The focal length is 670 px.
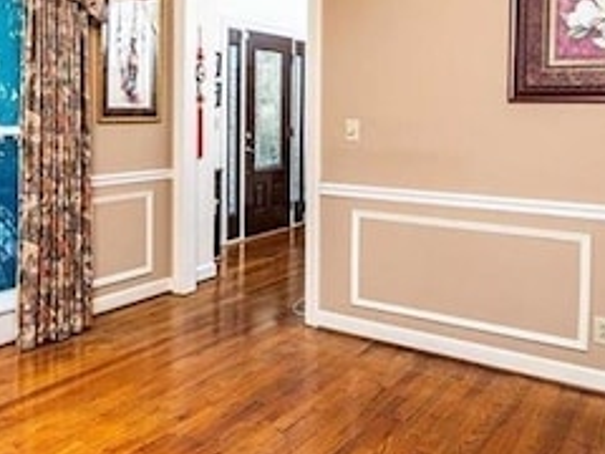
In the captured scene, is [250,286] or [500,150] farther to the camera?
[250,286]

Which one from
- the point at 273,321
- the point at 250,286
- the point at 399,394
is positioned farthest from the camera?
the point at 250,286

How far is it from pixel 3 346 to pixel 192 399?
47.1 inches

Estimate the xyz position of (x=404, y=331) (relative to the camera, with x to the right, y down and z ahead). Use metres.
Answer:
(0.51, 0.54, 3.90)

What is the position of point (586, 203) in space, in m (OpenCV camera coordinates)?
(1.27, -0.14, 3.36)

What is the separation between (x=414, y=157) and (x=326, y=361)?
1158 mm

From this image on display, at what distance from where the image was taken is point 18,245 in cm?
345

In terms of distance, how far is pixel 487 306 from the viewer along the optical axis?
12.0 ft

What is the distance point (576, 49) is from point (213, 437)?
2.34 metres

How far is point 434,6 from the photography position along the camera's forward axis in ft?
11.6

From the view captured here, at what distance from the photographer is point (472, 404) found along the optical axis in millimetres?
3249

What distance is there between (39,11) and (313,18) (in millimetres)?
1549

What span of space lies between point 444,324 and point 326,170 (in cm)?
103

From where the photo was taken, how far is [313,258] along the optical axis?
4069 mm

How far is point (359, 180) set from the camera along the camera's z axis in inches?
153

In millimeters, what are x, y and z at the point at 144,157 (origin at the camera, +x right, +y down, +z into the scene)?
(-1042, -458, 4270)

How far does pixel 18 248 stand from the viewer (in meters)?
3.45

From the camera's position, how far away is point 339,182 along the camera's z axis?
155 inches

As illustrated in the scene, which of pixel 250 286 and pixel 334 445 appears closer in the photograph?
pixel 334 445

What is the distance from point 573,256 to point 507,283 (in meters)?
0.33

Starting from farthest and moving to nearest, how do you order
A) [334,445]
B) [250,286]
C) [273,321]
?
[250,286] → [273,321] → [334,445]

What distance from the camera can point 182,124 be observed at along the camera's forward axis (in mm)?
4430

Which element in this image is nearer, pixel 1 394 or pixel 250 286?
pixel 1 394
